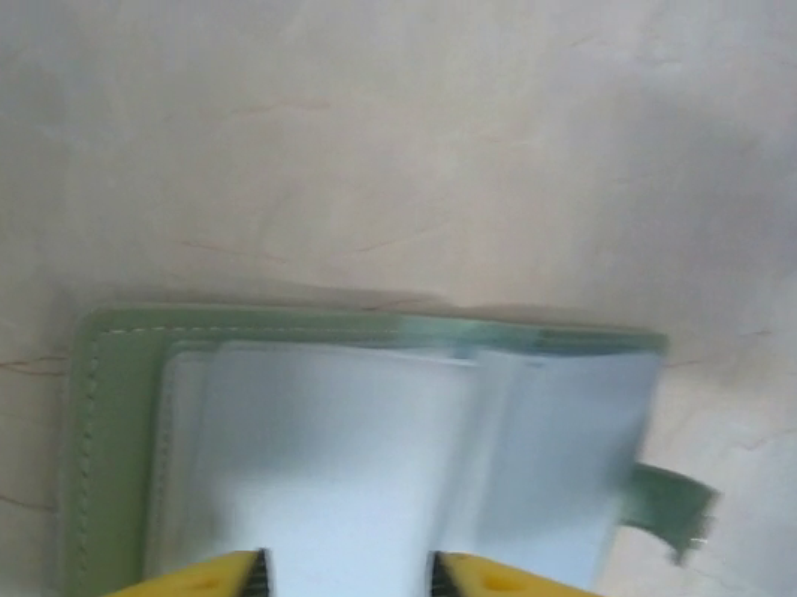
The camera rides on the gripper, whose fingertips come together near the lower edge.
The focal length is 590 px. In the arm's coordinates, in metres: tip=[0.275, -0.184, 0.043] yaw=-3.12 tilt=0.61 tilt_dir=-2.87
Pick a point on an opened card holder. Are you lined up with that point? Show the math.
Opened card holder: pixel (115, 434)
Going straight down, the gripper lands at: (279, 513)
Gap right in the picture ~ -0.027 m
Gap up in the picture ~ 0.023 m
Picture right, in the arm's axes = (cos(yaw), sin(yaw)) = (cos(-3.12), sin(-3.12)) = (-1.000, -0.022)
Picture up, in the arm's axes = (-sin(yaw), cos(yaw)) = (0.022, -1.000)
Move = gap right * picture right + gap up * picture up = -0.027 * (-1.000, -0.022) + 0.023 * (0.022, -1.000) = (0.028, -0.022) m
New position = tip + move = (0.275, -0.184) + (0.028, -0.022) = (0.303, -0.206) m
Length of the move = sqrt(0.028**2 + (-0.022)**2) = 0.036 m
Lined up (within 0.02 m)? 0.036 >= 0.02, so no
